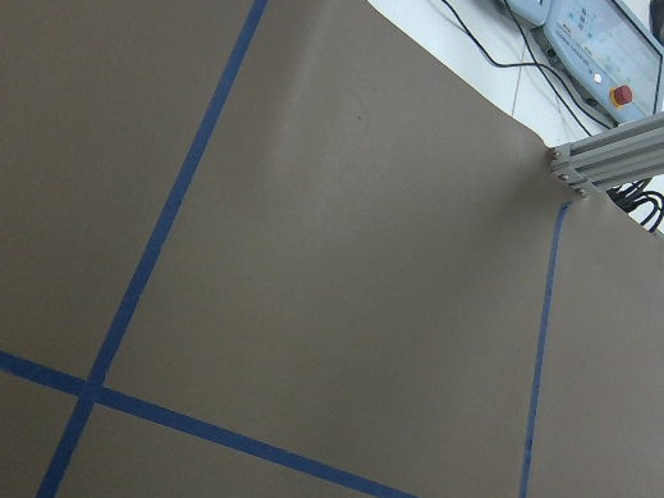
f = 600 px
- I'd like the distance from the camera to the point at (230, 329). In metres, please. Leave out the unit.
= 0.414
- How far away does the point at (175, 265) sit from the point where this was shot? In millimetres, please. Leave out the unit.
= 399
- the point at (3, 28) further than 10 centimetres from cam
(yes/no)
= Yes.
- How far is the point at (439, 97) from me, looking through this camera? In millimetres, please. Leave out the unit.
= 582
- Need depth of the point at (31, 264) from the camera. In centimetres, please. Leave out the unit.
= 34.7
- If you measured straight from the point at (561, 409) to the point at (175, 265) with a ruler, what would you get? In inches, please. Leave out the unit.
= 16.6
